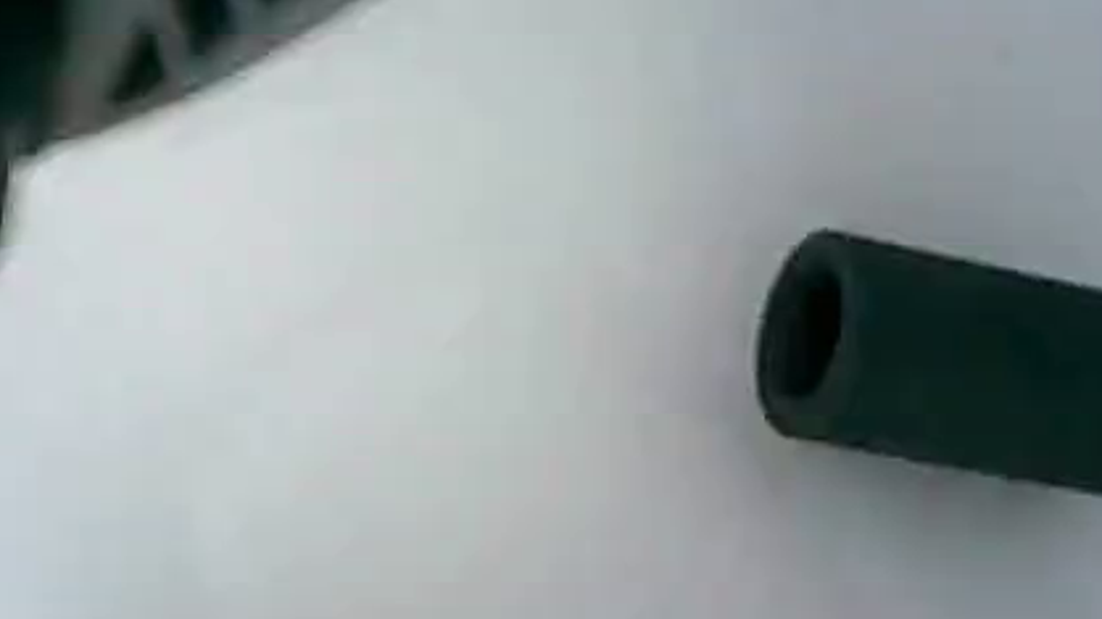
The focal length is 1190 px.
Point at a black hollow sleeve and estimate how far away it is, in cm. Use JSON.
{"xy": [895, 351], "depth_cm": 10.5}
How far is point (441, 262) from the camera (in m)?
0.114
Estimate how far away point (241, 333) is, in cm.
10.6
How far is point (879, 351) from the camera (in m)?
0.105
